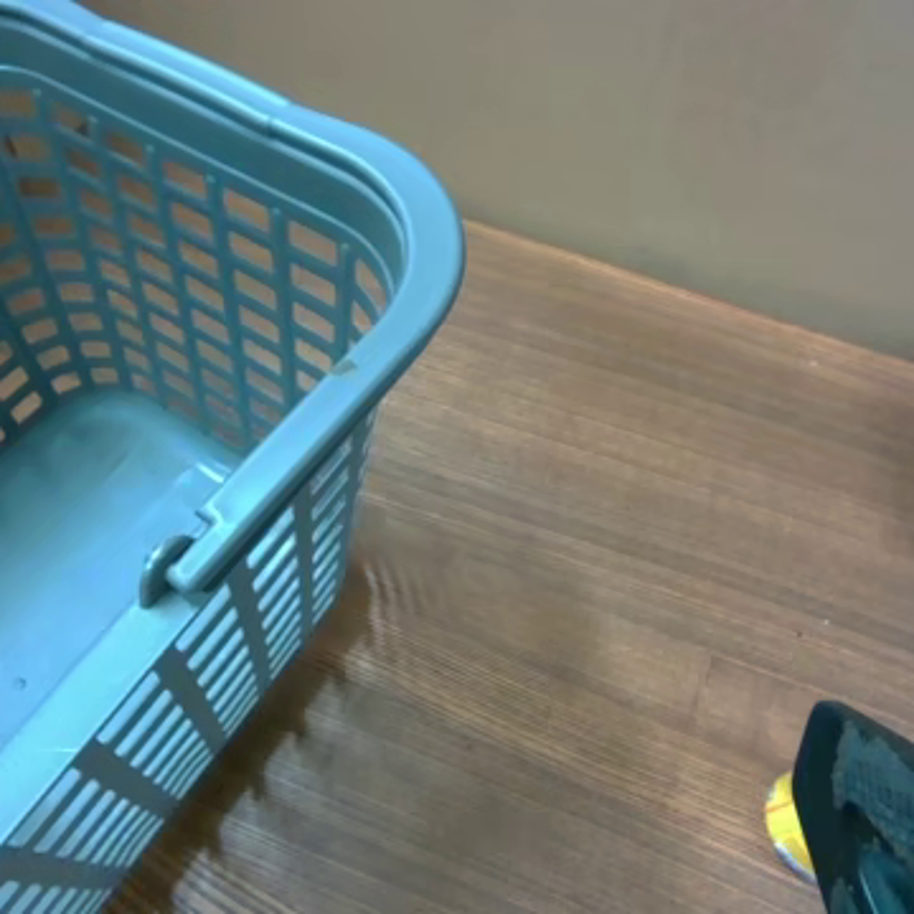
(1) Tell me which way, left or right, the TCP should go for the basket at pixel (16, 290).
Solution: That's left.
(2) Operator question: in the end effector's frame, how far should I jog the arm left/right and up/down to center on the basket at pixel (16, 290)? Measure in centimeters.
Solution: Move the gripper 20.7 centimeters to the left and 4.5 centimeters down.
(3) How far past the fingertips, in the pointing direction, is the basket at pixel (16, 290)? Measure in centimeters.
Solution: The basket at pixel (16, 290): 38.2 centimeters.
